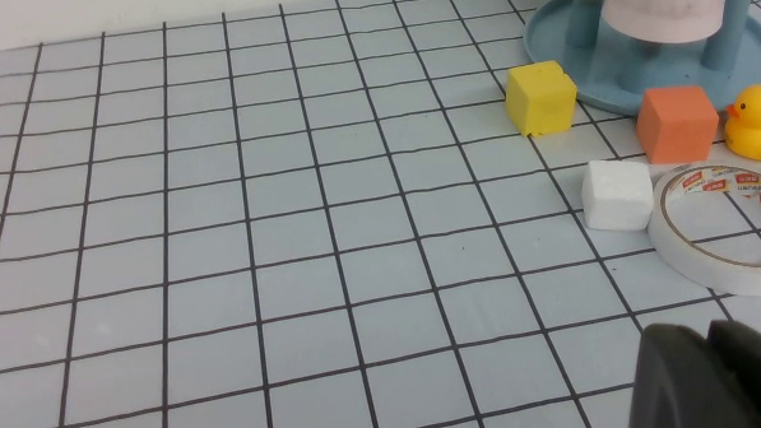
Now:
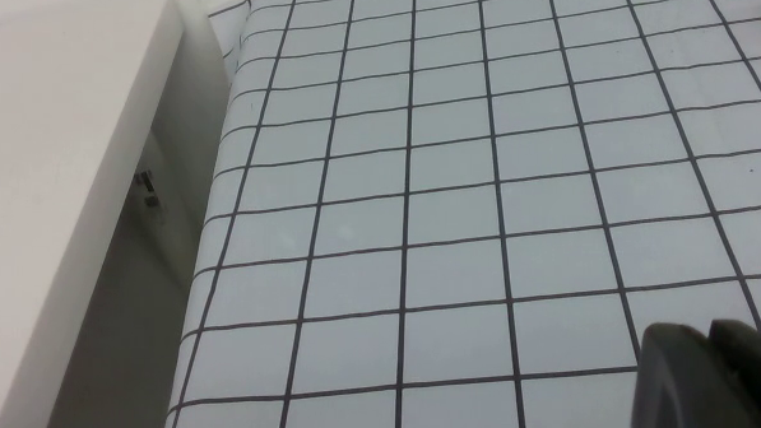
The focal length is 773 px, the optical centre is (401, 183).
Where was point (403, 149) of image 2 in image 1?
[160, 236]
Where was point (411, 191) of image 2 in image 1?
[170, 281]
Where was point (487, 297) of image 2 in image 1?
[246, 385]
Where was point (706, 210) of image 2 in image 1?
[429, 287]
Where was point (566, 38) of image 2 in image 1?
[311, 120]
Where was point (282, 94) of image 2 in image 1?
[27, 178]
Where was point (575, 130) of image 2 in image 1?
[321, 213]
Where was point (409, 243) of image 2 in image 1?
[170, 337]
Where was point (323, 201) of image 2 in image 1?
[78, 297]
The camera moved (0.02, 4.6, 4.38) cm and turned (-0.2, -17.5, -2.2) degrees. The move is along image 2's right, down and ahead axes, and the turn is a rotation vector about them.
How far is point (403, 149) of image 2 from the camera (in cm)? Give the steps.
Match in image 1: (160, 236)
Lens distortion: small
Without the rotation = (160, 236) rotated by (0.2, 17.5, 2.2) degrees = (402, 226)
Parallax in y = 226 - 149 = 77 px
Pixels from centre = 226 - 183 = 43 px
Depth = (focal length * move down - pixels from centre * move ahead) / parallax = (773 * 4.6 - 43 * 4.38) / 77 = (3555.8 - 188.34) / 77 = 3367.46 / 77 = 43.7 cm
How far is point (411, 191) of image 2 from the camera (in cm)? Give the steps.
Match in image 1: (170, 281)
Lens distortion: small
Without the rotation = (170, 281) rotated by (0.2, 17.5, 2.2) degrees = (409, 270)
Parallax in y = 270 - 191 = 79 px
Pixels from centre = 270 - 183 = 87 px
Depth = (focal length * move down - pixels from centre * move ahead) / parallax = (773 * 4.6 - 87 * 4.38) / 79 = (3555.8 - 381.06) / 79 = 3174.74 / 79 = 40.2 cm
